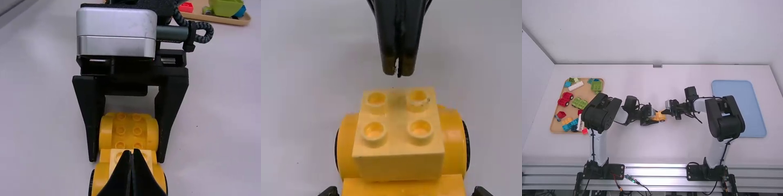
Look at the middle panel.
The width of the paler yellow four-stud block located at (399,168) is 1.3in.
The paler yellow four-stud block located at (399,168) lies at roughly 3.1in from the camera.
